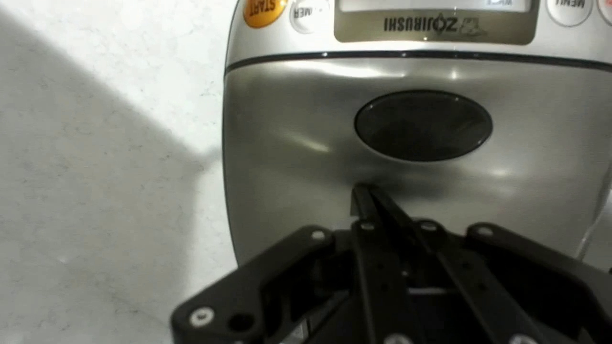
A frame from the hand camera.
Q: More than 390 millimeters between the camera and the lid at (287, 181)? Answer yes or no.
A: No
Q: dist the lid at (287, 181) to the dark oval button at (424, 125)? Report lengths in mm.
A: Roughly 77 millimeters in a straight line.
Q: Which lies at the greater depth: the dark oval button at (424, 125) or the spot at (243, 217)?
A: It's the spot at (243, 217).
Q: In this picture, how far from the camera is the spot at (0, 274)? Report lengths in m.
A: Roughly 0.504 meters.
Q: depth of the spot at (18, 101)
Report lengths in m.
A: It's roughly 0.411 meters from the lens.
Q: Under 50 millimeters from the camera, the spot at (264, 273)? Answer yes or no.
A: No
